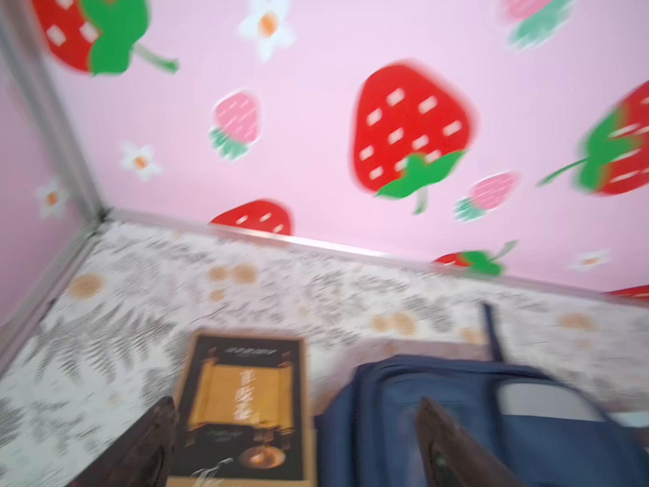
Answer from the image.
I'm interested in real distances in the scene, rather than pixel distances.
distance from pixel column 620, row 416 to pixel column 347, row 289:
400 mm
the top book at column 245, row 400 camera distance:
286 mm
farthest of pixel column 620, row 416 and pixel column 96, row 42:
pixel column 620, row 416
